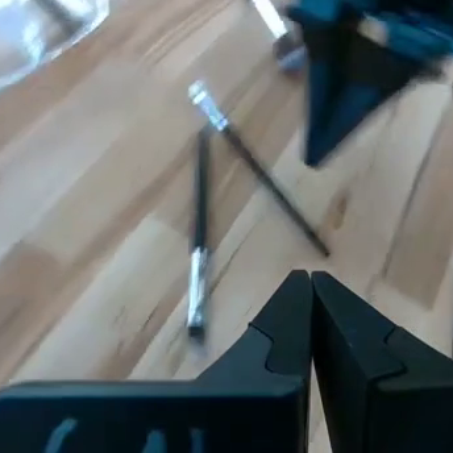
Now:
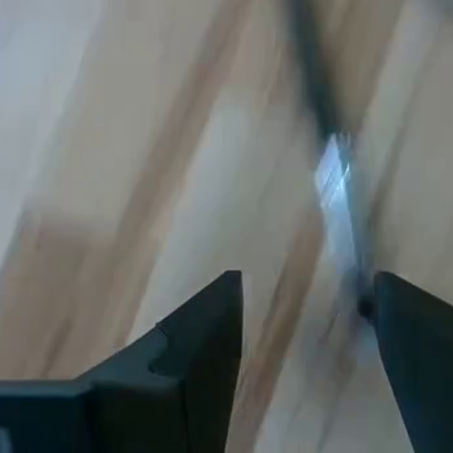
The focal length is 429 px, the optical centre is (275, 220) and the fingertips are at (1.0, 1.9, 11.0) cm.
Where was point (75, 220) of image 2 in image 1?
[48, 253]
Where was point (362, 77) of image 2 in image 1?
[222, 226]
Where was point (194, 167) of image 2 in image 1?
[124, 244]
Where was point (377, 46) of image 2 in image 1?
[233, 213]
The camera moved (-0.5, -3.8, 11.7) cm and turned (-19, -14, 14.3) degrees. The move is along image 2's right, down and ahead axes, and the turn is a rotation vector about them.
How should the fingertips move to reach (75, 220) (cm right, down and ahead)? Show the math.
Match in image 1: (48, 253)
Lens distortion: small
With the camera's turn undone = (48, 253) rotated by (19, 14, -14.3) degrees = (164, 152)
Disparity in x = 164 - 75 = 89 px
Pixels from centre = 164 - 275 = -111 px
Depth = (focal length * move right - pixels from centre * move ahead) / disparity = (429 * (-0.5) - (-111) * 11.7) / 89 = (-214.5 - (-1298.7)) / 89 = 1084.2 / 89 = 12.2 cm
Right of the camera = (x - centre x) * depth / focal length = (75 - 275) * 12.2 / 429 = -5.7 cm
Down from the camera = (y - centre y) * depth / focal length = (220 - 220) * 12.2 / 429 = 0.0 cm
From the fingertips = (right, down, depth) - fingertips = (-5.7, 0.0, 12.2) - (1.0, 1.9, 11.0) = (-6.7, -1.9, 1.2) cm
Between the fingers? no
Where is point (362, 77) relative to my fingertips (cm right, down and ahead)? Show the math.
Match in image 1: (222, 226)
Lens distortion: small
With the camera's turn undone = (222, 226) rotated by (19, 14, -14.3) degrees = (312, 80)
Disparity in x = 312 - 362 = -50 px
Pixels from centre = 312 - 275 = 37 px
Depth = (focal length * move right - pixels from centre * move ahead) / disparity = (429 * (-0.5) - 37 * 11.7) / (-50) = (-214.5 - 432.9) / (-50) = -647.4 / (-50) = 12.9 cm
Right of the camera = (x - centre x) * depth / focal length = (362 - 275) * 12.9 / 429 = 2.6 cm
Down from the camera = (y - centre y) * depth / focal length = (77 - 220) * 12.9 / 429 = -4.3 cm
From the fingertips = (right, down, depth) - fingertips = (2.6, -4.3, 12.9) - (1.0, 1.9, 11.0) = (1.6, -6.2, 1.9) cm
Between the fingers? no
